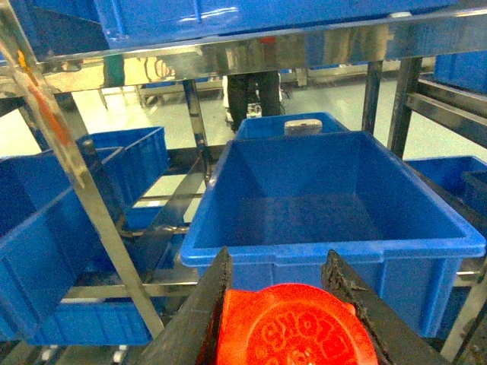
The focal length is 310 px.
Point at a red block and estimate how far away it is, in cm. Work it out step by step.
Pixel: (297, 328)
Edges: (221, 323), (362, 323)
Size in pixels = 362 − 221 = 141 px
Actual size ≈ 3.2 cm
Depth = focal length × actual size / size in pixels = 310 × 3.2 / 141 = 7.0 cm
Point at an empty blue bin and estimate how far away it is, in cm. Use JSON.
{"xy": [426, 281], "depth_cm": 36.2}
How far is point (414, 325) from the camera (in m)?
0.403
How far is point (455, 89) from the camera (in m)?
0.852
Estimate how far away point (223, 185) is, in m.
0.589
